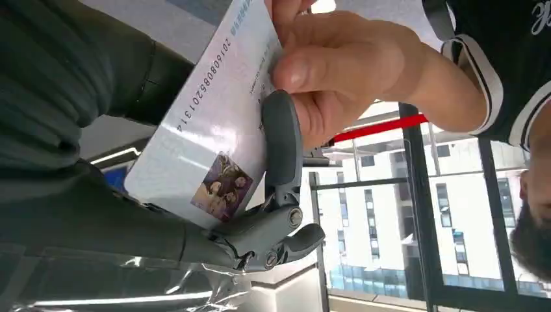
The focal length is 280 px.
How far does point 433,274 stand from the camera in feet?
9.925

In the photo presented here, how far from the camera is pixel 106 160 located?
5.117 metres

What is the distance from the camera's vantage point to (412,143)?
123.70 inches

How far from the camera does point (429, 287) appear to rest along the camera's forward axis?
9.993 ft

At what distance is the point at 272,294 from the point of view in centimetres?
315.5

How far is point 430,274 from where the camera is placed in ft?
9.952

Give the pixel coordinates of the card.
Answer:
(202, 140)

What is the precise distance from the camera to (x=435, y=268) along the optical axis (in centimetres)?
302.2

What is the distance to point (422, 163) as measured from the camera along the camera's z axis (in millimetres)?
3114
